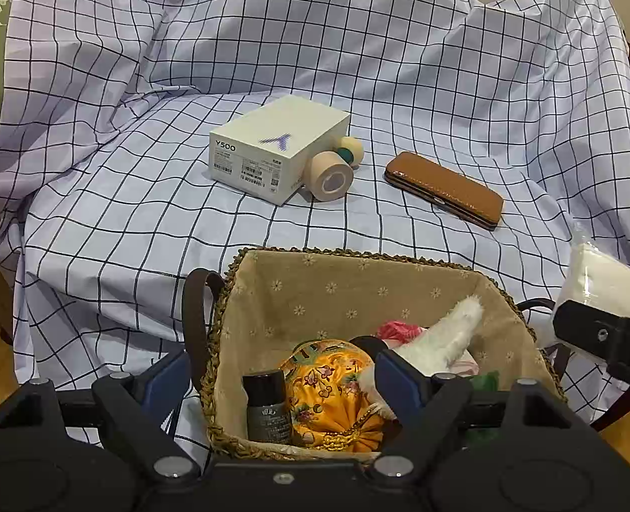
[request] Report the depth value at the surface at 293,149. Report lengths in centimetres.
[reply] about 35.0 centimetres
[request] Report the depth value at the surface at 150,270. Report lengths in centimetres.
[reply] about 29.2 centimetres
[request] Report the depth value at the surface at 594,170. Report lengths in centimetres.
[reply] about 39.4 centimetres
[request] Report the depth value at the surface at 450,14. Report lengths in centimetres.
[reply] about 50.1 centimetres
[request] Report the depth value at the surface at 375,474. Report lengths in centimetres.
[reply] about 5.7 centimetres
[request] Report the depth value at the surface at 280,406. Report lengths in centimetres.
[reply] about 22.5 centimetres
